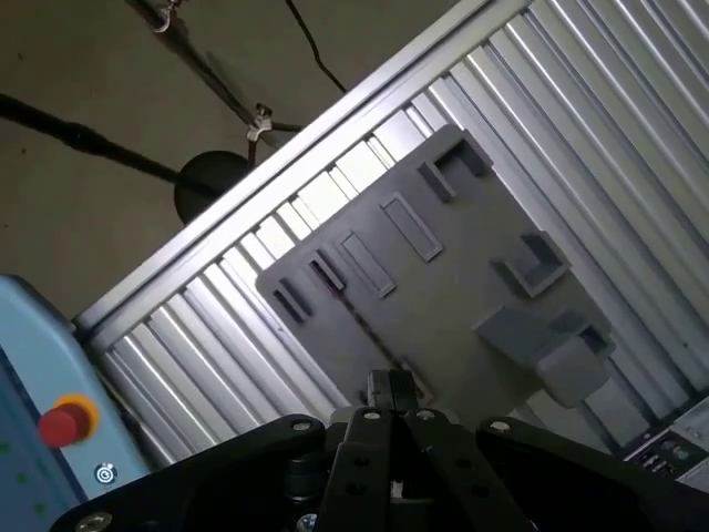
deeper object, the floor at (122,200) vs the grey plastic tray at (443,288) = floor
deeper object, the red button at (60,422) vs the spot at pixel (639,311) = spot at pixel (639,311)
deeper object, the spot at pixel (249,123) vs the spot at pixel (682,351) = spot at pixel (249,123)
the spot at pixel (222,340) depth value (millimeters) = 365
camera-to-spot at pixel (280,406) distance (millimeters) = 367
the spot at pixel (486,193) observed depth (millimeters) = 348
